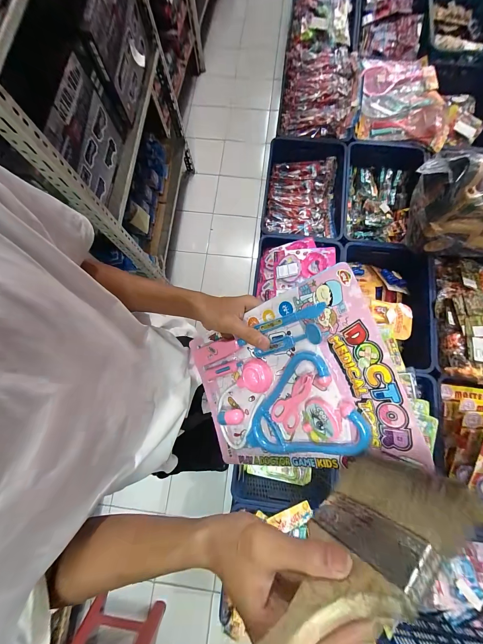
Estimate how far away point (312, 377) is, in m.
0.306
